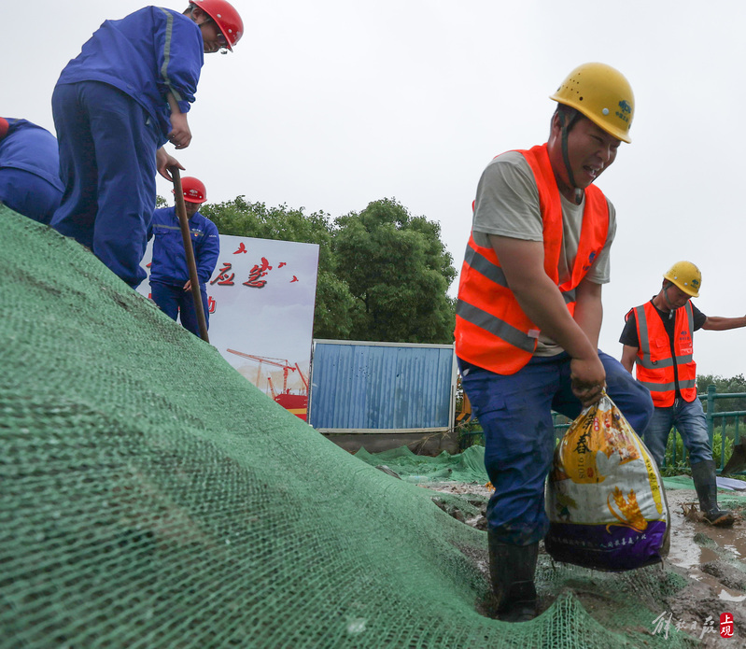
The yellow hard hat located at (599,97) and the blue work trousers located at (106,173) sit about 6.2 ft from each other.
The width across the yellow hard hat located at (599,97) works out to 0.6 ft.
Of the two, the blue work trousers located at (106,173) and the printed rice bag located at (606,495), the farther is the blue work trousers.
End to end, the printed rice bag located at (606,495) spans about 1.6 ft.
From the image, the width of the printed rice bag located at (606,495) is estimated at 1.2 ft.
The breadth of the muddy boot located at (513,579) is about 0.4 ft.
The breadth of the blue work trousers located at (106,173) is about 1.2 ft.
